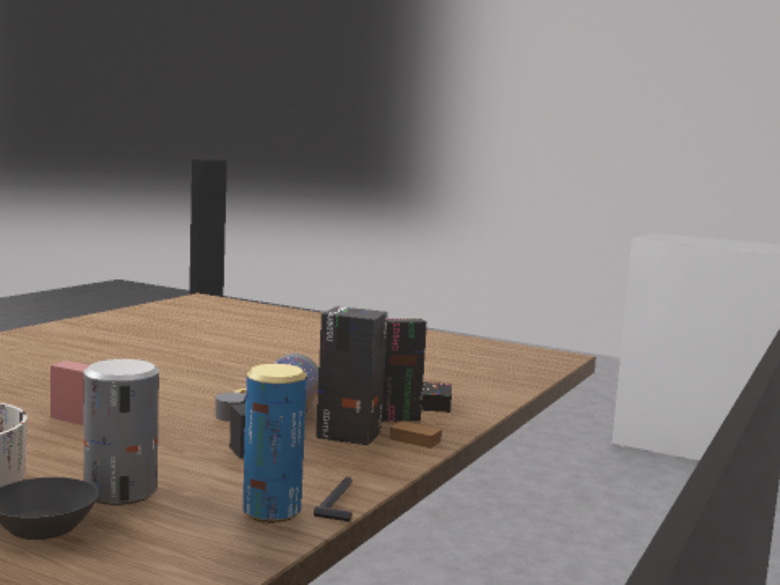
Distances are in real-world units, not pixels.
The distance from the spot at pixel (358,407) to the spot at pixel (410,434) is 0.069 m.
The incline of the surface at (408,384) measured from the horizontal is 90°.
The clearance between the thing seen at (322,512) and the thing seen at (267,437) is 0.012 m.
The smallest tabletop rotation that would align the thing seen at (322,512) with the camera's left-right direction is 75°.
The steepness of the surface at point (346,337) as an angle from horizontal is 90°.
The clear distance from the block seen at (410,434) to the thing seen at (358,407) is 0.016 m.
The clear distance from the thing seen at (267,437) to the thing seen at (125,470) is 0.088 m.
